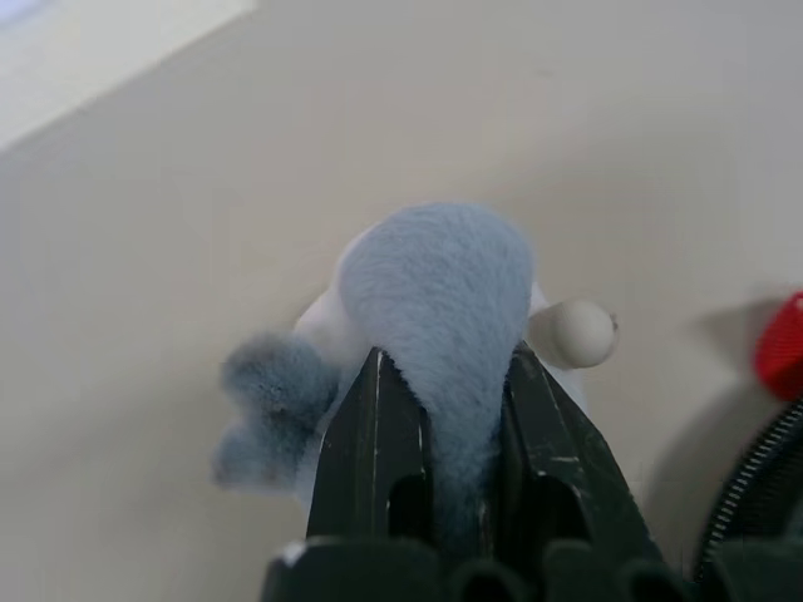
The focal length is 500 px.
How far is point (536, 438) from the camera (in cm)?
6.5
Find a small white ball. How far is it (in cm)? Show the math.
Location: (584, 329)
Edge pixels: (584, 300), (584, 366)
Apparent size = 366 - 300 = 66 px
Real size ≈ 1.5 cm
Depth = focal length · real size / apparent size = 500 · 1.5 / 66 = 11.4 cm
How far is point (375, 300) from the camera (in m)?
0.083
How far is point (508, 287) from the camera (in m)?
0.081
